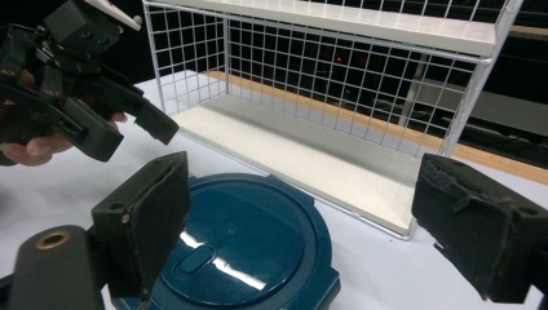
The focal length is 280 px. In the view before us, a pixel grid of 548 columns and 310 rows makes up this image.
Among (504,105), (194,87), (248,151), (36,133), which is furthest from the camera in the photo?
(504,105)

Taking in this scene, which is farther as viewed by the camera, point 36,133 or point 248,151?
point 248,151

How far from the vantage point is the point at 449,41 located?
21.2 cm

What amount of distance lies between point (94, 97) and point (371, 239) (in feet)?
0.983

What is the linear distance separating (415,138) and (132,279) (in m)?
0.496

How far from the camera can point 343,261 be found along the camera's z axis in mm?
271

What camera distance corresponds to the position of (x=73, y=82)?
21.1 centimetres

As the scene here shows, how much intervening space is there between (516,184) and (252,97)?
460mm

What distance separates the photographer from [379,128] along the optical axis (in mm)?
497

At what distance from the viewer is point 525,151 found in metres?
1.415

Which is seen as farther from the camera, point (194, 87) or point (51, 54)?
point (194, 87)

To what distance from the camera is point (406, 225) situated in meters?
0.297

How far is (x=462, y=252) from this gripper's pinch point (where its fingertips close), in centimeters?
6.0

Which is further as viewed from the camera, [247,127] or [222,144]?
[247,127]

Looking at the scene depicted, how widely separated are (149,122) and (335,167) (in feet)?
0.772

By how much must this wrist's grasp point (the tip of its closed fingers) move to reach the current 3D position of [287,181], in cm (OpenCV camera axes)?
(0.9, 2.8, 25.2)

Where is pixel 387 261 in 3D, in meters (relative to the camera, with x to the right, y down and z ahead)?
(0.111, 0.105, 0.274)

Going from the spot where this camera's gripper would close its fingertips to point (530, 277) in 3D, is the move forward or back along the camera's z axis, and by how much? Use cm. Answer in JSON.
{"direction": "back", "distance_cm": 4.8}

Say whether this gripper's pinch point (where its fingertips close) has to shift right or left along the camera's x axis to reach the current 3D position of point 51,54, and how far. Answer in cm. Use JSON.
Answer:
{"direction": "left", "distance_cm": 17.2}

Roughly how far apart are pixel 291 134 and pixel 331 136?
0.064 meters

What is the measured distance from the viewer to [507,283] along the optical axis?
65mm

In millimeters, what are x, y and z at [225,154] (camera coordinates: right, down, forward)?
(-70, 0, 414)

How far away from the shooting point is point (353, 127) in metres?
0.491

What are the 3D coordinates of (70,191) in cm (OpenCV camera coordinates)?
(-23.8, 4.4, 32.7)

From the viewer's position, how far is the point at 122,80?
0.275 metres

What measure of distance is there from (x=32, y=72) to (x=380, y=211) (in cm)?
33.5

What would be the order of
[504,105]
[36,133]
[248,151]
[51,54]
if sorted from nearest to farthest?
1. [51,54]
2. [36,133]
3. [248,151]
4. [504,105]
